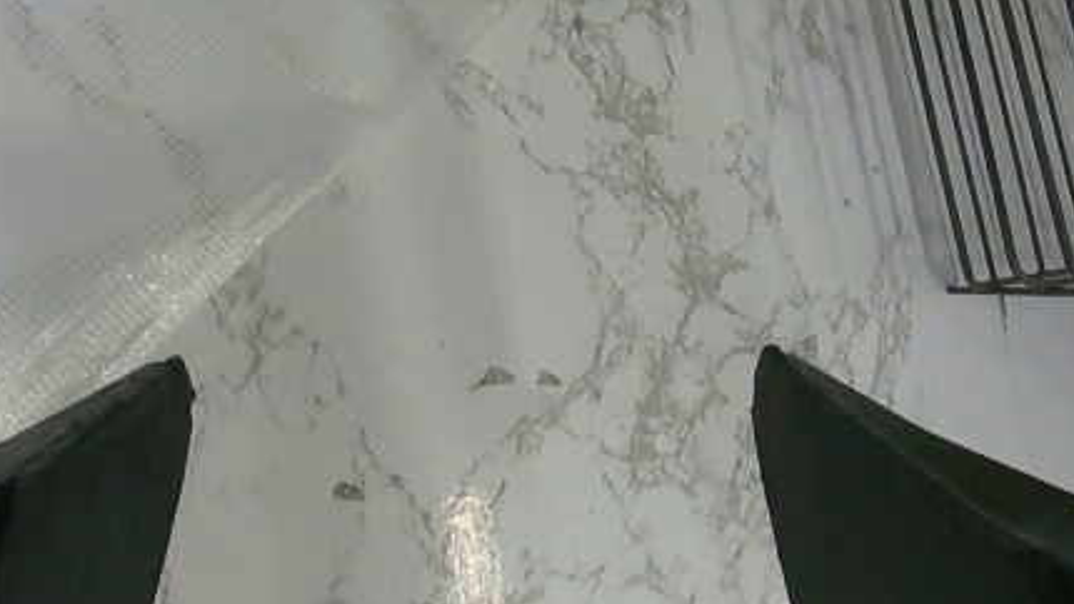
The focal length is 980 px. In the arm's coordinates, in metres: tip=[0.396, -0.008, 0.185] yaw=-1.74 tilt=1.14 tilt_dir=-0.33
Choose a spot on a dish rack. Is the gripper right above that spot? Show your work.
Dish rack: pixel (1072, 16)
Spot straight below the gripper: (297, 436)
Error right in the picture ~ 0.225 m
Error up in the picture ~ 0.128 m
Picture right, in the arm's axes = (cos(yaw), sin(yaw)) = (cos(-1.74), sin(-1.74)) = (-0.168, -0.986)
Picture up, in the arm's axes = (-sin(yaw), cos(yaw)) = (0.986, -0.168)
Move = error right * picture right + error up * picture up = 0.225 * (-0.168, -0.986) + 0.128 * (0.986, -0.168) = (0.088, -0.243) m
Goal = tip + move = (0.396, -0.008) + (0.088, -0.243) = (0.484, -0.251) m
Distance to move = sqrt(0.088**2 + (-0.243)**2) = 0.258 m
Lined up (within 0.02 m)? 0.258 >= 0.02, so no
